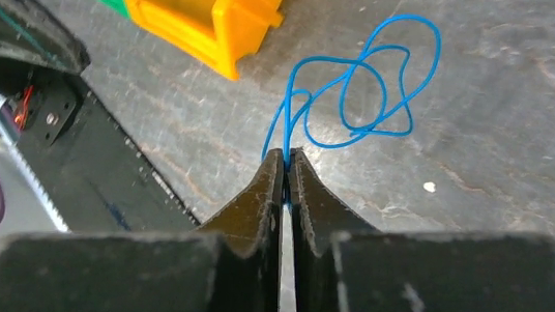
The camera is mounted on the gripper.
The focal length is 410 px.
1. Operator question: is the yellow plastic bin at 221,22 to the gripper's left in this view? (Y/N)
Y
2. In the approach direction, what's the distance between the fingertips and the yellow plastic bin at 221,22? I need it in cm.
13
